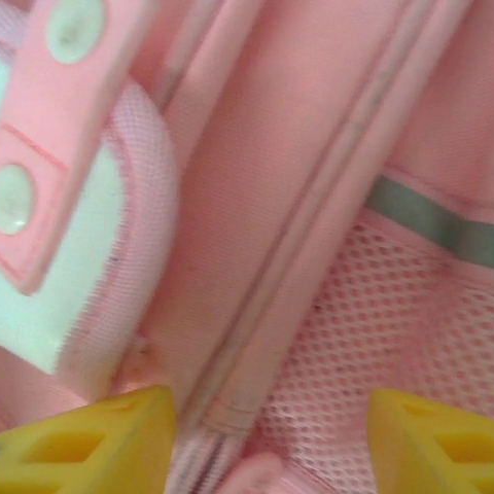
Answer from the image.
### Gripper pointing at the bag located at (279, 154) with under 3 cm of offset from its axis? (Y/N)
N

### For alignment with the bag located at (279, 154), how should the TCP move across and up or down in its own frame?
right 2 mm, then up 54 mm

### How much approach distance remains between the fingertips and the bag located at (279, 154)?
about 15 mm

